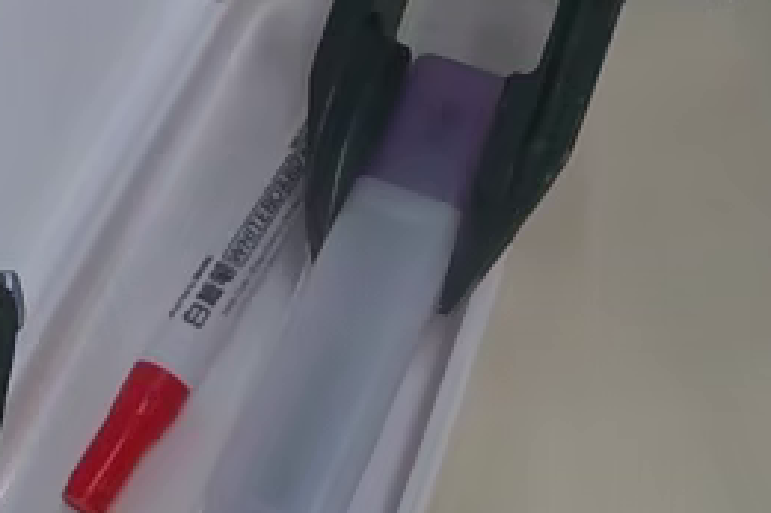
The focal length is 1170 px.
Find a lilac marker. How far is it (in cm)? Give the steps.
Location: (306, 437)
Edges: (301, 284), (420, 337)
Size in the image = sqrt((420 - 301)^2 + (337 - 284)^2) = 130 px
True size: about 2.7 cm
Distance from the camera = focal length * true size / size in the image = 1170 * 2.7 / 130 = 24.3 cm
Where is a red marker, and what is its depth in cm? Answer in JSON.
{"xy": [214, 298], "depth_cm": 25.3}
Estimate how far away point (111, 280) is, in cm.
26.2
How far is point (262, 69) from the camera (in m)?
0.301
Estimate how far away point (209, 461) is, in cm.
23.8
